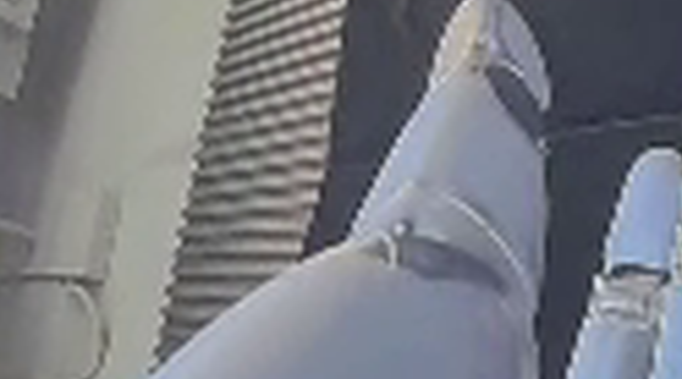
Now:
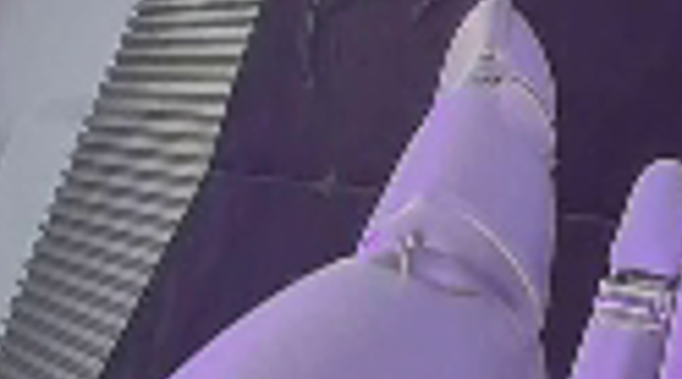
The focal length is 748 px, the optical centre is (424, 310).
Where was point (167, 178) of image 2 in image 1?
[287, 189]
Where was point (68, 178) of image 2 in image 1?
[189, 217]
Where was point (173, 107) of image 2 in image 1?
[279, 118]
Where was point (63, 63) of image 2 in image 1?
[164, 107]
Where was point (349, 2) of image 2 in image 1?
out of view
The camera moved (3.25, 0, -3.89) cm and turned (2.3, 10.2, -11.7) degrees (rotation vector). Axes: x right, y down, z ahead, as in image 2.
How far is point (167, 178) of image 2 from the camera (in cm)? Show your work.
Match in image 1: (287, 189)
Lens distortion: too large to triangulate
Estimated depth: about 128.5 cm
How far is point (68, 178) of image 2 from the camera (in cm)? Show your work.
Match in image 1: (189, 217)
Lens distortion: too large to triangulate
Estimated depth: about 147.4 cm
